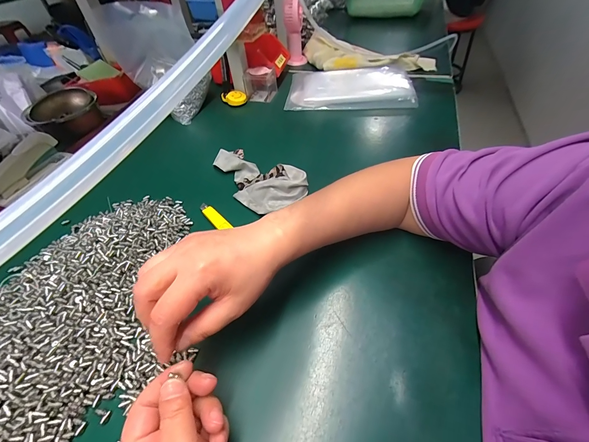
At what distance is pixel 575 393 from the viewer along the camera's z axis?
0.174m

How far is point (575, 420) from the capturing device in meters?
0.166

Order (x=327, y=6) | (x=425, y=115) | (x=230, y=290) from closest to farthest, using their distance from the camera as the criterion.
(x=230, y=290) < (x=425, y=115) < (x=327, y=6)

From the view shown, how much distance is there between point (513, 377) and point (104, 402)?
1.111 feet

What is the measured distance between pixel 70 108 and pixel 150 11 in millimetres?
254

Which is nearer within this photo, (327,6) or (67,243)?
(67,243)

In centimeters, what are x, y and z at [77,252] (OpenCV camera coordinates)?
(-25.7, 3.7, 33.4)

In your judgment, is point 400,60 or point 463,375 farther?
point 400,60

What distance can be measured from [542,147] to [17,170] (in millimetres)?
642

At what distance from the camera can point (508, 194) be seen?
0.765ft

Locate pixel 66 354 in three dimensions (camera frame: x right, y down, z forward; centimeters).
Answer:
(-21.5, 12.6, 26.6)

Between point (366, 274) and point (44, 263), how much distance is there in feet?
1.267

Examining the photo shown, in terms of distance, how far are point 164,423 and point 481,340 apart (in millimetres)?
267

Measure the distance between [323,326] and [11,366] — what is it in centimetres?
28.6

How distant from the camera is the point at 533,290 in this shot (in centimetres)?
21.8

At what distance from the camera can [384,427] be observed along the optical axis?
0.226 meters

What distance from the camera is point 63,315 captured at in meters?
0.286

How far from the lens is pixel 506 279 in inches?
9.37

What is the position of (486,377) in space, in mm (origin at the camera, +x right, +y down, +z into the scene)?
(160, 130, 235)

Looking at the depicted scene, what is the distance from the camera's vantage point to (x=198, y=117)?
0.619 m

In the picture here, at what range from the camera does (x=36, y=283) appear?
1.033ft

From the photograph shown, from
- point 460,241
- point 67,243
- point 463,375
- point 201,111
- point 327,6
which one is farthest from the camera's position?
point 327,6
